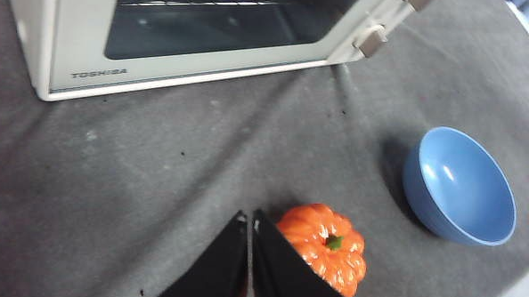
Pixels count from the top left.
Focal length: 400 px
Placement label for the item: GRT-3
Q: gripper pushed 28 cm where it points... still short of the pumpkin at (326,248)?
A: No.
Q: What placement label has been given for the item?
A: The placement label given for the item is GRT-3.
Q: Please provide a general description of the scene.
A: A dark grey surface holds a white appliance marked TOSHIBA at the top, a round blue bowl at the right, and a ribbed orange-red item resembling a small pumpkin or pepper near the bottom. The dark fingers of a gripper extend into view from the lower edge.
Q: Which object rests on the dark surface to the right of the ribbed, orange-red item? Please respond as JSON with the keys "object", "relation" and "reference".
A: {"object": "blue bowl", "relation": "to the right of", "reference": "ribbed orange-red item"}
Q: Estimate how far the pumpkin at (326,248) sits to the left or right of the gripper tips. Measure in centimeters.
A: From here, 6.3 cm to the right.
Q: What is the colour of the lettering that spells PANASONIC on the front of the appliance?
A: The lettering on the appliance is dark, but it spells TOSHIBA rather than PANASONIC.
